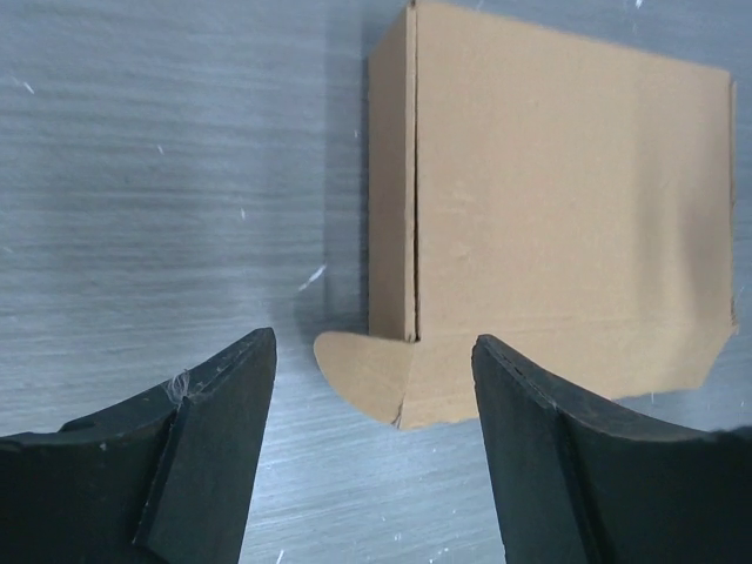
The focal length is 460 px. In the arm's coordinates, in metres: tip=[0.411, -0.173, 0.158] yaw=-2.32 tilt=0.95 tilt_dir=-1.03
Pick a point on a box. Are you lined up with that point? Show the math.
Box: pixel (564, 200)
Where the gripper would land if it went straight down: (286, 314)
Offset right in the picture ≈ 0.151 m
Offset up in the picture ≈ 0.071 m
Picture right, in the arm's axes = (cos(yaw), sin(yaw)) = (cos(-2.32), sin(-2.32)) = (-0.681, -0.732)
Picture up, in the arm's axes = (-sin(yaw), cos(yaw)) = (0.732, -0.681)
Move = offset right × picture right + offset up × picture up = 0.151 × (-0.681, -0.732) + 0.071 × (0.732, -0.681) = (-0.051, -0.159) m
Goal = tip + move = (0.411, -0.173) + (-0.051, -0.159) = (0.360, -0.332) m
Distance to move = √((-0.051)² + (-0.159)²) = 0.167 m
Lined up (within 0.02 m)? 0.167 ≥ 0.02, so no
